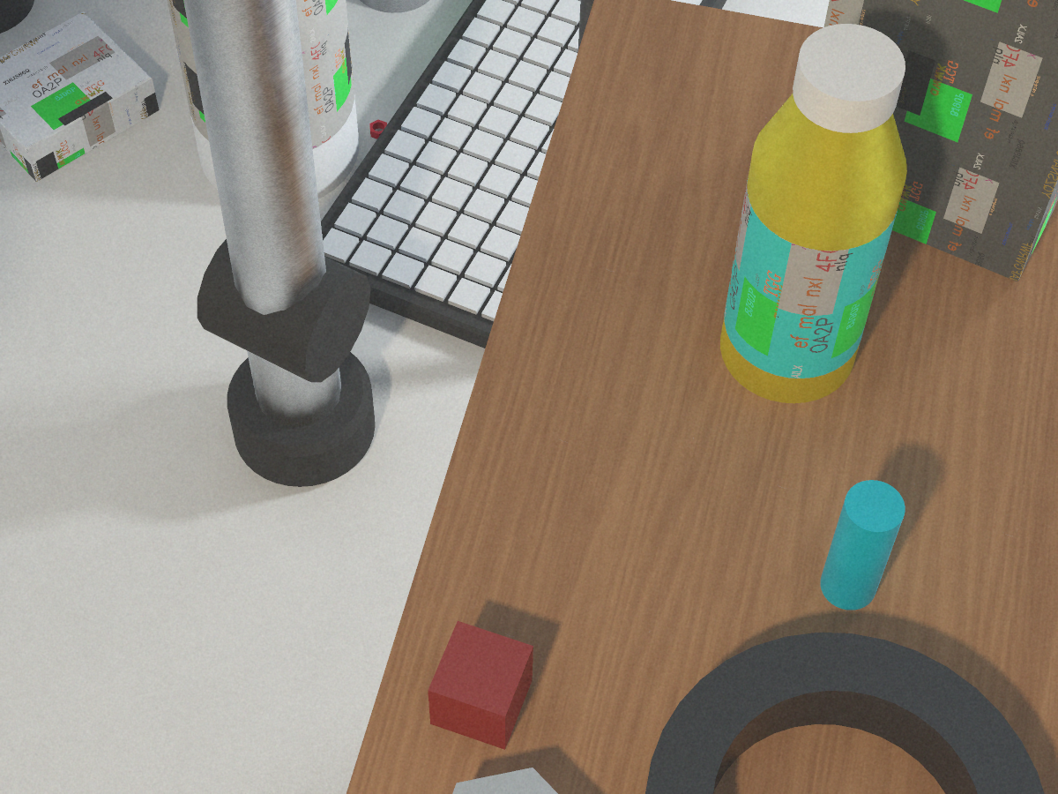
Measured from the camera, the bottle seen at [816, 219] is 54.0 centimetres away.
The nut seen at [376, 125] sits 102.0 centimetres from the camera.
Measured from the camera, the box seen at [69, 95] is 99.6 centimetres away.
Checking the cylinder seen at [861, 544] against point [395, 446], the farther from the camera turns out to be point [395, 446].
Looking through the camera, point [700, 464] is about 60.6 centimetres away.
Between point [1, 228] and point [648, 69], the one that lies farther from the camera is point [1, 228].
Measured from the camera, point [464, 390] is 92.6 centimetres away.
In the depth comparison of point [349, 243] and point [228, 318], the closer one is point [228, 318].
